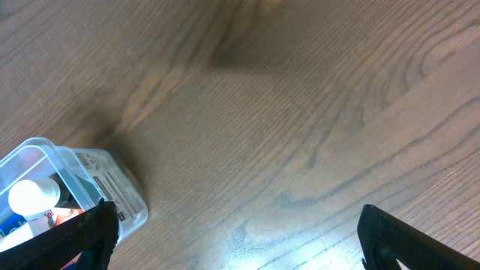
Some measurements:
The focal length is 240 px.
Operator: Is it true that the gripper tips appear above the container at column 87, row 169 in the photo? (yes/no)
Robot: No
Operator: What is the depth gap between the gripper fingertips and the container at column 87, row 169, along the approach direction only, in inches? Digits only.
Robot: 5.3
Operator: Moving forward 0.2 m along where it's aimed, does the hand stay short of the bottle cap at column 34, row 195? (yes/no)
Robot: No
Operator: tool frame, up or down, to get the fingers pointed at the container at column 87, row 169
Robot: down
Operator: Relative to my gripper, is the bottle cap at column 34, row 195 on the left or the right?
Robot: left
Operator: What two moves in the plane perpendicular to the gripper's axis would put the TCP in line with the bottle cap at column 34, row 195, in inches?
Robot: left by 6.6, then down by 2.3
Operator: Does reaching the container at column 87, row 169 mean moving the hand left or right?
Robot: left
